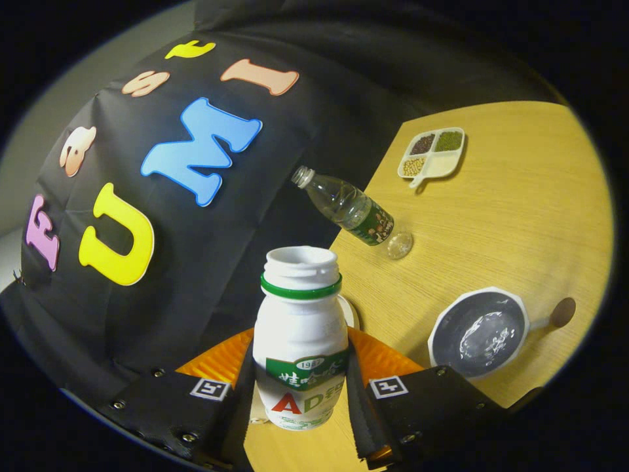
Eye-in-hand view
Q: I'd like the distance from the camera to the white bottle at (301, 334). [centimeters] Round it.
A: About 9 cm.
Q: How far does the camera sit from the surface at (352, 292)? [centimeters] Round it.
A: About 38 cm.
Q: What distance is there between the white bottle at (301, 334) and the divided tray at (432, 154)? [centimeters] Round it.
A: About 48 cm.
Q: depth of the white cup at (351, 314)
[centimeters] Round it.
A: About 31 cm.
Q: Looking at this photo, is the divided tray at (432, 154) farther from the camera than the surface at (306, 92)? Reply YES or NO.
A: NO.
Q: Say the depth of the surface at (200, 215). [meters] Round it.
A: About 0.54 m.
